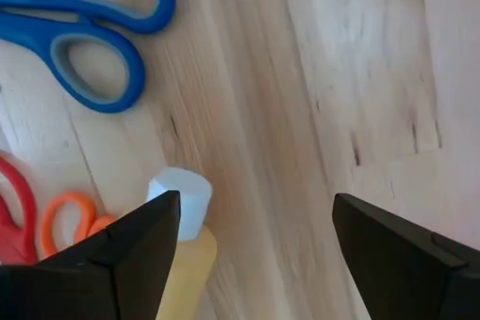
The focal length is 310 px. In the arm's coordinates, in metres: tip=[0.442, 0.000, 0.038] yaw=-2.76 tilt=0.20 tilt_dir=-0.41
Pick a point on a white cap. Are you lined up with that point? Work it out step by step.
White cap: at (175, 178)
Going straight down, the gripper lands at: (264, 169)
Error right in the picture ≈ -0.039 m
Error up in the picture ≈ 0.000 m
Picture right, in the arm's axes = (cos(yaw), sin(yaw)) = (cos(-2.76), sin(-2.76)) = (-0.928, -0.372)
Picture up, in the arm's axes = (-sin(yaw), cos(yaw)) = (0.372, -0.928)
Move = error right · picture right + error up · picture up = -0.039 · (-0.928, -0.372) + 0.000 · (0.372, -0.928) = (0.036, 0.015) m
Target = tip + move = (0.442, 0.000) + (0.036, 0.015) = (0.478, 0.015) m
Distance to move = √(0.036² + 0.015²) = 0.039 m
Lined up (within 0.02 m)? 0.039 ≥ 0.02, so no
